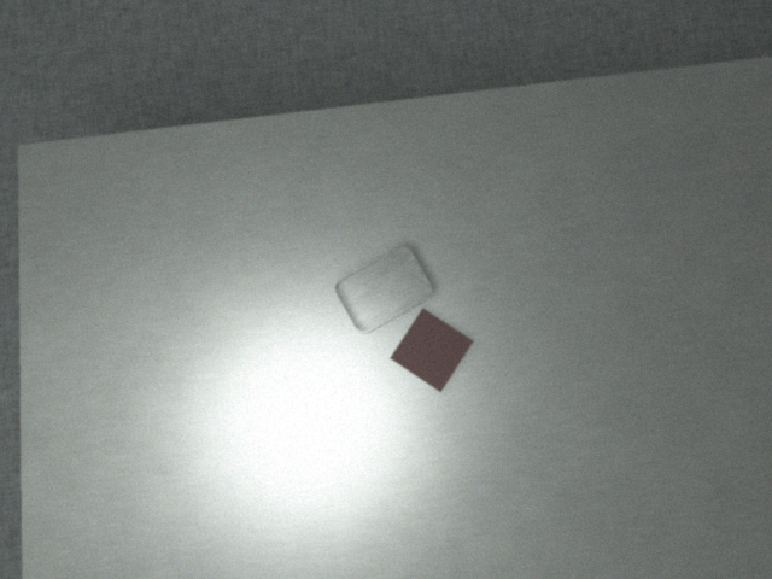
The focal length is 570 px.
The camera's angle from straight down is 9 degrees.
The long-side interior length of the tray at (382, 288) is 111 mm.
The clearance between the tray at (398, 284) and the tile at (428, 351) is 6 mm.
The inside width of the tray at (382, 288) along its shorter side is 76 mm.
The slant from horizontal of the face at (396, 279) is 0 degrees.
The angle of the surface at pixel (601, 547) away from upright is 90 degrees.
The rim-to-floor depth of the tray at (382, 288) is 12 mm.
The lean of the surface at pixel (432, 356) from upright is 90 degrees.
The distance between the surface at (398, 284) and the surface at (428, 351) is 98 mm.
